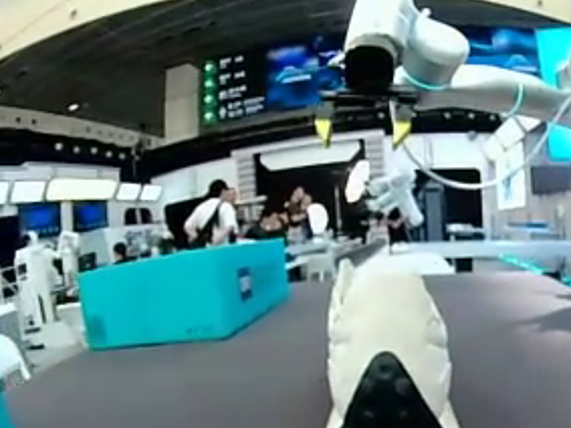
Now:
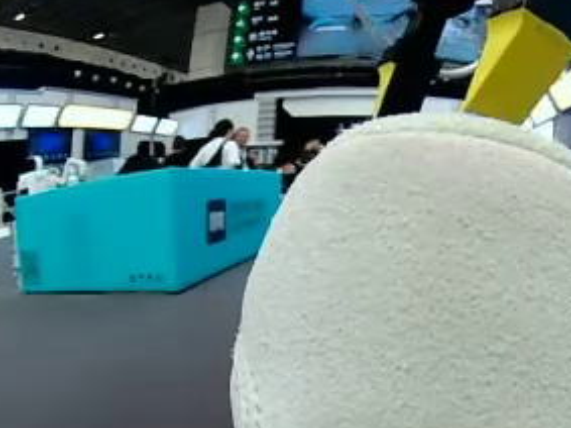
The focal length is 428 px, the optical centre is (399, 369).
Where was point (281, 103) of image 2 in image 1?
[259, 159]
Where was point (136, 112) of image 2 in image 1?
[119, 180]
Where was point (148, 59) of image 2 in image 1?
[123, 126]
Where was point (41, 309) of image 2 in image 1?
[114, 361]
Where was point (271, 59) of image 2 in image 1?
[243, 115]
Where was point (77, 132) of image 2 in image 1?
[65, 204]
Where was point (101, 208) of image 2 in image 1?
[157, 281]
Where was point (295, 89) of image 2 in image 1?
[270, 143]
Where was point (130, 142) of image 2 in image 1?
[116, 210]
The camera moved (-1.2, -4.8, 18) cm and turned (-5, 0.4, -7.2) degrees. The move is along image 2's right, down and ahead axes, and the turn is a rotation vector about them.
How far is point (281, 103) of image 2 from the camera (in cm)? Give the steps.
In image 1: (259, 159)
Lens distortion: too large to triangulate
Depth ≈ 577.3 cm
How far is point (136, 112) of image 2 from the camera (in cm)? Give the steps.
In image 1: (119, 180)
Lens distortion: too large to triangulate
Depth ≈ 536.9 cm
